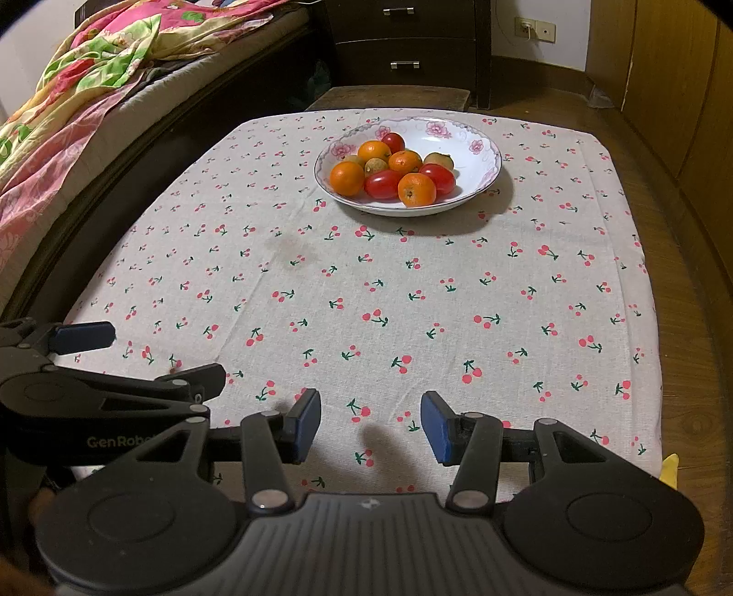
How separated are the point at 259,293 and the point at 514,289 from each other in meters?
0.207

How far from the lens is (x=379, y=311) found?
0.253 m

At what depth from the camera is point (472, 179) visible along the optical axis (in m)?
0.304

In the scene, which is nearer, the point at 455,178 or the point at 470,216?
the point at 470,216

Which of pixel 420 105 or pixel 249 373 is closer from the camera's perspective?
pixel 249 373

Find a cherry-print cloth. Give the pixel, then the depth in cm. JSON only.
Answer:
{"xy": [412, 294], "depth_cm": 25.7}

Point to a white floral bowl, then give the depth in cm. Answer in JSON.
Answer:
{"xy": [481, 152], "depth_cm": 31.1}

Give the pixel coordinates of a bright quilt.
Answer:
[105, 68]

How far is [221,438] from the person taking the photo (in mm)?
78

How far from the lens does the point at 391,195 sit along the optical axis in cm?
30.1

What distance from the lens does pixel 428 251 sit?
0.275 meters

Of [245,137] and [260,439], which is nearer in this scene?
[260,439]

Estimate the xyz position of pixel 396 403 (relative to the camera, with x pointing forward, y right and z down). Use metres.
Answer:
(0.212, 0.017, 0.053)

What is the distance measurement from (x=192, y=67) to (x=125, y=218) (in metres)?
0.317

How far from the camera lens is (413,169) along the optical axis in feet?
0.988

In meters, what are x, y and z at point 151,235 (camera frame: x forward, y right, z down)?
(0.355, -0.271, -0.104)

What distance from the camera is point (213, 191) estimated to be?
1.254 ft

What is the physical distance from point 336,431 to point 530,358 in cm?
13.7

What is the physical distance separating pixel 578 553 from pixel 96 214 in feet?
1.763

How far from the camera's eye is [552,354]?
0.211 metres
